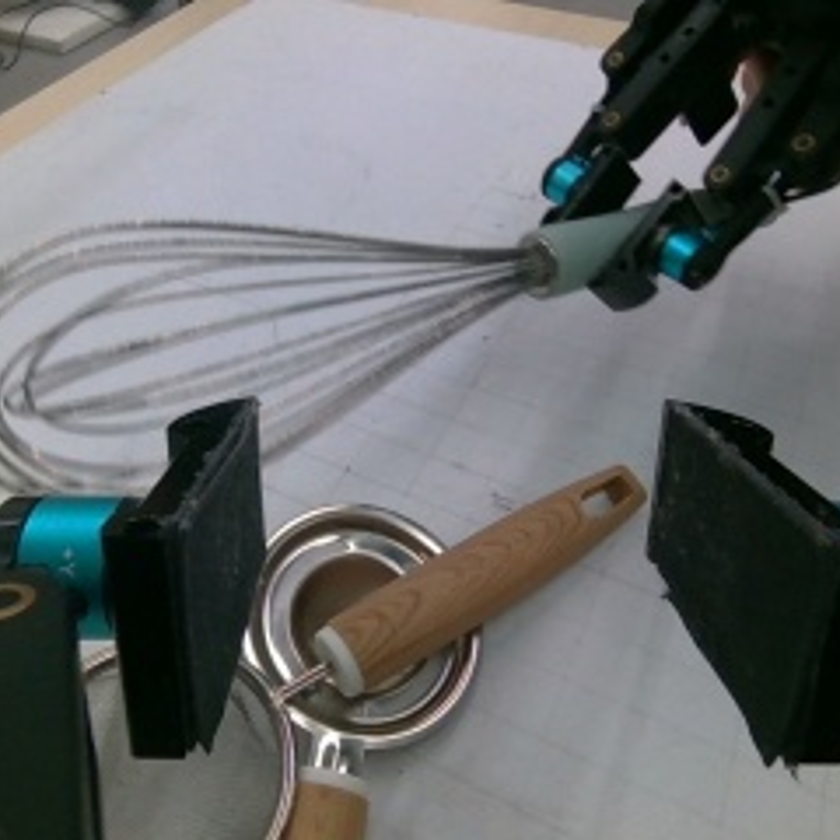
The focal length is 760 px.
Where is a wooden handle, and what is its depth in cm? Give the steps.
Location: (330, 803)
Endpoints: (295, 803), (365, 803)
Size in the image = 365 - 295 = 70 px
Real size ≈ 1.7 cm
Depth = focal length · real size / size in the image = 760 · 1.7 / 70 = 18.5 cm
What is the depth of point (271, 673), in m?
0.203
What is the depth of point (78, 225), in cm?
37.9
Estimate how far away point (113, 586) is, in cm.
7.3
